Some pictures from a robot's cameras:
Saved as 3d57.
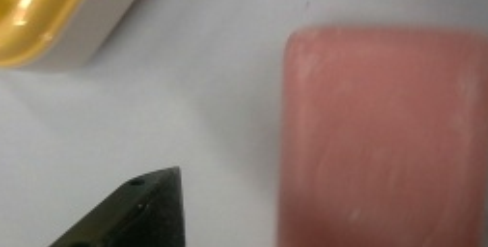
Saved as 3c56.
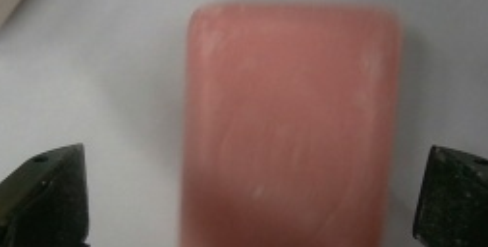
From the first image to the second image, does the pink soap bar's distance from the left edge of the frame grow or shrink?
shrink
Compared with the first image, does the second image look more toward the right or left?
right
